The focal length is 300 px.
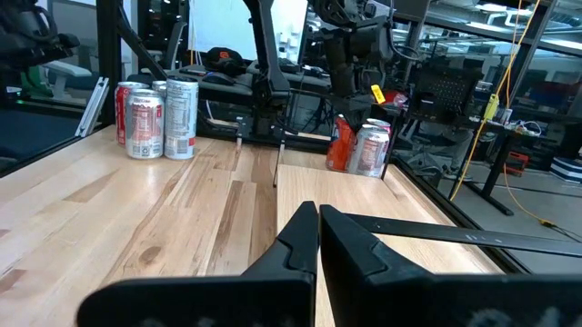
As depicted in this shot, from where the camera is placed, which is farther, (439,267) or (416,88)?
(416,88)

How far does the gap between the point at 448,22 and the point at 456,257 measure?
4014 millimetres

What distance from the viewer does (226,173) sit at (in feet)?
1.86

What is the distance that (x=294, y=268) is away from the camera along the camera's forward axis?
0.06 metres

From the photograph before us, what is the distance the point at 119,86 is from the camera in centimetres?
55.4

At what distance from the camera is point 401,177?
721 mm

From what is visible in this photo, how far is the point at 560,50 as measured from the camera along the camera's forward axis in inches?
142.57

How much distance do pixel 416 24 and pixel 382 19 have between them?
3477 mm

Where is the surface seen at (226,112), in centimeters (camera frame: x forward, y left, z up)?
(115.3, 27.4, 20.4)

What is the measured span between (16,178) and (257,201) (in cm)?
35.1

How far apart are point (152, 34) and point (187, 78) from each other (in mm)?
3374

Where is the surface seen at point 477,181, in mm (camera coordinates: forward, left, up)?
(3570, -2199, -207)

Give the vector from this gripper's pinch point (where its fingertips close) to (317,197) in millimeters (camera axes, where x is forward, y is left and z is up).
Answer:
(332, -20, -31)

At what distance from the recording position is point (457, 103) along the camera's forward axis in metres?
2.29

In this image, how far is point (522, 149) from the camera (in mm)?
4262

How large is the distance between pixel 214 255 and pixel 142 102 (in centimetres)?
32.2

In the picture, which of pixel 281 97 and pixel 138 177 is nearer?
pixel 138 177

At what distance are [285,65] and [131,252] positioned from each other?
1.02m

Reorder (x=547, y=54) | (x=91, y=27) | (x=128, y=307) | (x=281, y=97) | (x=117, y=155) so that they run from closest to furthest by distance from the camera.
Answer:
1. (x=128, y=307)
2. (x=117, y=155)
3. (x=281, y=97)
4. (x=91, y=27)
5. (x=547, y=54)

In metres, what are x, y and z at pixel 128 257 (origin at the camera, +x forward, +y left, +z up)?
(0.323, 0.186, -0.103)

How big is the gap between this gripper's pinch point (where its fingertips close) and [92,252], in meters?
0.33

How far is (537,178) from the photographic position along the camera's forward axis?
13.929 feet

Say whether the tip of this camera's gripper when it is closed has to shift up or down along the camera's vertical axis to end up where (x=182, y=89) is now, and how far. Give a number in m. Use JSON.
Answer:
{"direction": "up", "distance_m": 0.153}

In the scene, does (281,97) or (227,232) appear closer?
(227,232)

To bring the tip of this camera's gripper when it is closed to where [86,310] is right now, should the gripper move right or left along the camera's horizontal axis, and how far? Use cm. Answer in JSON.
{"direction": "left", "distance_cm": 3.6}

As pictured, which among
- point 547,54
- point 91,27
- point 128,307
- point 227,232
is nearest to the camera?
point 128,307

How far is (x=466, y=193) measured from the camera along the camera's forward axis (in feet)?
10.50
